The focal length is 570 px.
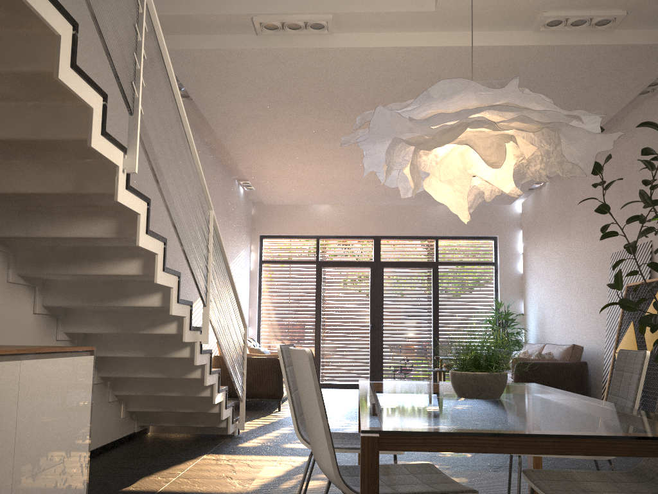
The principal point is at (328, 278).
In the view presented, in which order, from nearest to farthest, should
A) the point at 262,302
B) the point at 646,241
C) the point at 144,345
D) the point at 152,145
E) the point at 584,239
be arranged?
the point at 152,145 < the point at 144,345 < the point at 646,241 < the point at 584,239 < the point at 262,302

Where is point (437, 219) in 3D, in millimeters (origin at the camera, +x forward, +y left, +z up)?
(10825, -2072, 1115)

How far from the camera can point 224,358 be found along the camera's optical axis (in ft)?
15.7

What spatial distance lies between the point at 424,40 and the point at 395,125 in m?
3.02

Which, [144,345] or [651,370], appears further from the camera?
[651,370]

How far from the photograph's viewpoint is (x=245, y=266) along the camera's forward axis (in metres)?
10.4

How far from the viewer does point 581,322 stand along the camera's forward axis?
308 inches

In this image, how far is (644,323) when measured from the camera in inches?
196

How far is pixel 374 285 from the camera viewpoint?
10856 millimetres

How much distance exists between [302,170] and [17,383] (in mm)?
6478

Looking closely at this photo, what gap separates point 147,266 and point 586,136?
2406 mm

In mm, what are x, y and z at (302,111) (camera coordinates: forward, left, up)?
(6262, 293, 1833)

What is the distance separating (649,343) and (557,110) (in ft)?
13.9

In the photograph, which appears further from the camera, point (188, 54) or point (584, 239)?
point (584, 239)

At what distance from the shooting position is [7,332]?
11.0 feet

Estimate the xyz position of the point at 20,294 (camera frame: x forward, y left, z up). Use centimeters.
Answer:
(347, 188, -10)

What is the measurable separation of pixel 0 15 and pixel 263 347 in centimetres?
905

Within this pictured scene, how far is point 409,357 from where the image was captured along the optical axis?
1076 centimetres

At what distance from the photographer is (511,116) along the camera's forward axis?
2.27 m

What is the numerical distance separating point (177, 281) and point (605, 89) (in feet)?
15.0

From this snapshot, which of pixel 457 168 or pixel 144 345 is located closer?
pixel 457 168

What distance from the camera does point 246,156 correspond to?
786 cm

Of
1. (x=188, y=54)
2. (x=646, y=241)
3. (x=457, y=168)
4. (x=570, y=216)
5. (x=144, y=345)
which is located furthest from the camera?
(x=570, y=216)
